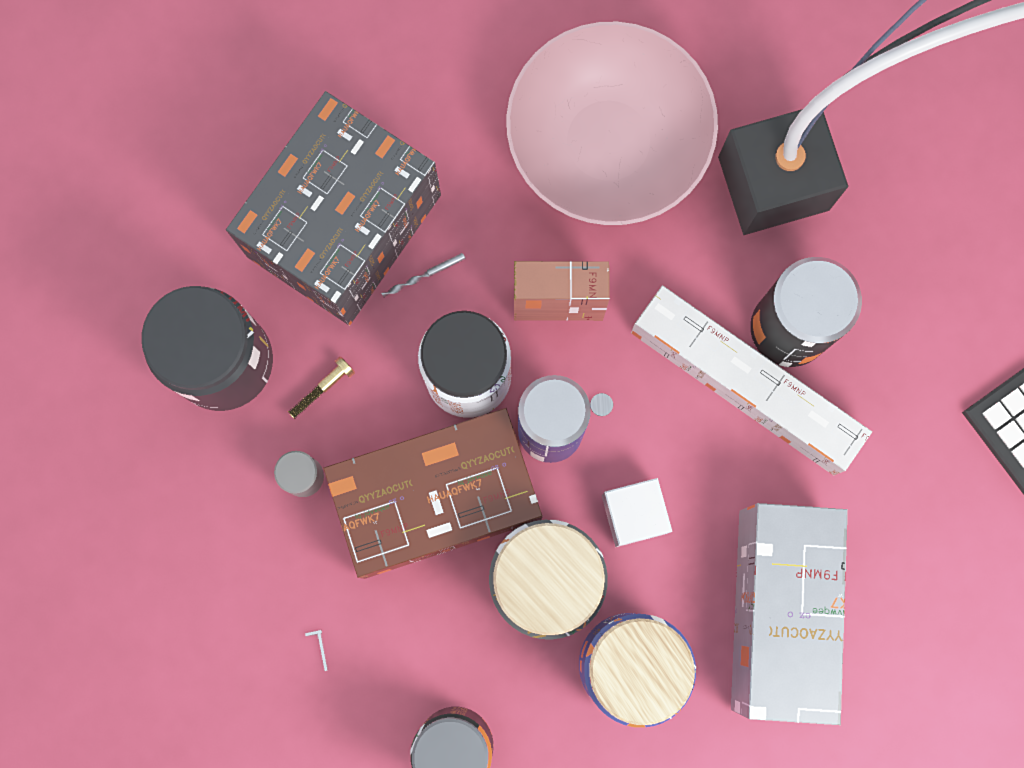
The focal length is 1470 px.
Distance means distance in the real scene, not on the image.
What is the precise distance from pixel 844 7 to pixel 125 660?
81.1cm

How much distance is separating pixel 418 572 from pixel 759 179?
16.38 inches

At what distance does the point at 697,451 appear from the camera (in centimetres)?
120.6

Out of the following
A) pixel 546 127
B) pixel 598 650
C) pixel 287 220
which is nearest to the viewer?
pixel 598 650

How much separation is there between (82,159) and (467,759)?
595 millimetres

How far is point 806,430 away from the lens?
3.815 feet

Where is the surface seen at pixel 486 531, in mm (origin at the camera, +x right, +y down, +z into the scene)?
(-20, 114, 1139)

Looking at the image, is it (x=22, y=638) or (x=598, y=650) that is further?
(x=22, y=638)

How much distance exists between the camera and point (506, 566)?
109.1 cm

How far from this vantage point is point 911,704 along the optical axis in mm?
1175

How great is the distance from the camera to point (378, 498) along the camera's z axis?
114.3 centimetres

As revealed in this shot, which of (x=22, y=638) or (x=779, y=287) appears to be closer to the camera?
(x=779, y=287)

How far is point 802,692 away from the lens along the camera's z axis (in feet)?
3.56

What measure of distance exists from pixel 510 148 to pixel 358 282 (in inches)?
6.57

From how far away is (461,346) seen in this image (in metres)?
1.10

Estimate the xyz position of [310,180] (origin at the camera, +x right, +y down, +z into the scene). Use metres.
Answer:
(-0.156, -0.158, 1.142)

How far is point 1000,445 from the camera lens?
119.2cm
